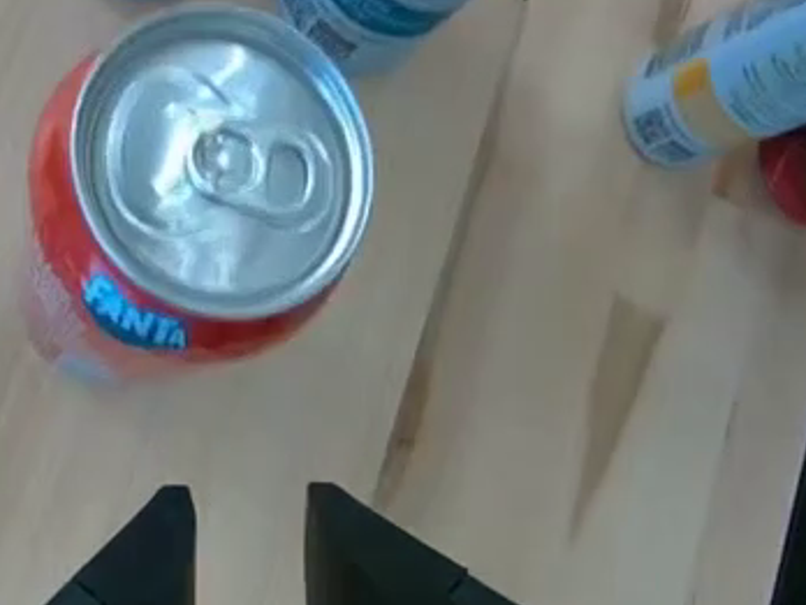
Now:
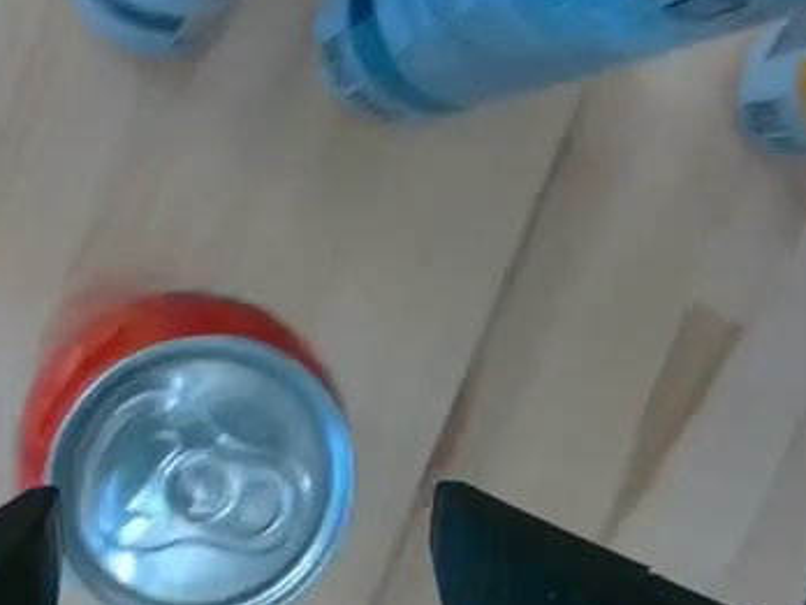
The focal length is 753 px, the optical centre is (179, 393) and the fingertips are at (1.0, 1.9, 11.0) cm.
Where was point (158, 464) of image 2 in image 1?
[179, 136]
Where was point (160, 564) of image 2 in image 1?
[195, 249]
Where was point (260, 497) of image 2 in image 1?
[287, 163]
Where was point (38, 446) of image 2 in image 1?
[57, 124]
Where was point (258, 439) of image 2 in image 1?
[272, 113]
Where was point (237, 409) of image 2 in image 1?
[249, 85]
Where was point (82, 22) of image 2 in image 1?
out of view
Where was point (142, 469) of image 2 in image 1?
[164, 139]
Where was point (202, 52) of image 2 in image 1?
out of view
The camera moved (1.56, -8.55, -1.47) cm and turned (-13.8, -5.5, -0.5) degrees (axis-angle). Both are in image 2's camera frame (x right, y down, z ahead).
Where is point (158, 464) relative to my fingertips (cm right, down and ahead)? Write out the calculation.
Match in image 1: (179, 136)
Lens distortion: small
With the camera's turn undone = (179, 136) rotated by (13.8, 5.5, 0.5) degrees = (260, -91)
Parallax in y = -91 − 464 = -555 px
Pixels from centre = -91 − 393 = -484 px
Depth = (focal length × move down − pixels from centre × move ahead) ÷ parallax = (753 × (-8.55) − (-484) × (-1.47)) ÷ (-555) = (-6438.15 − 711.48) ÷ (-555) = -7149.63 ÷ (-555) = 12.9 cm
Right of the camera = (x − centre x) × depth ÷ focal length = (158 − 179) × 12.9 ÷ 753 = -0.4 cm
Down from the camera = (y − centre y) × depth ÷ focal length = (464 − 393) × 12.9 ÷ 753 = 1.2 cm
Offset = (right, down, depth) − fingertips = (-0.4, 1.2, 12.9) − (1.0, 1.9, 11.0) = (-1.4, -0.7, 1.9) cm
Is that point where the fingertips would close? no
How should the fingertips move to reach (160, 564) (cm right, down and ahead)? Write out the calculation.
Match in image 1: (195, 249)
Lens distortion: small
With the camera's turn undone = (195, 249) rotated by (13.8, 5.5, 0.5) degrees = (275, 46)
Parallax in y = 46 − 564 = -518 px
Pixels from centre = 46 − 393 = -347 px
Depth = (focal length × move down − pixels from centre × move ahead) ÷ parallax = (753 × (-8.55) − (-347) × (-1.47)) ÷ (-518) = (-6438.15 − 510.09) ÷ (-518) = -6948.24 ÷ (-518) = 13.4 cm
Right of the camera = (x − centre x) × depth ÷ focal length = (160 − 179) × 13.4 ÷ 753 = -0.3 cm
Down from the camera = (y − centre y) × depth ÷ focal length = (564 − 393) × 13.4 ÷ 753 = 3.0 cm
Offset = (right, down, depth) − fingertips = (-0.3, 3.0, 13.4) − (1.0, 1.9, 11.0) = (-1.3, 1.1, 2.4) cm
Is that point where the fingertips would close? no
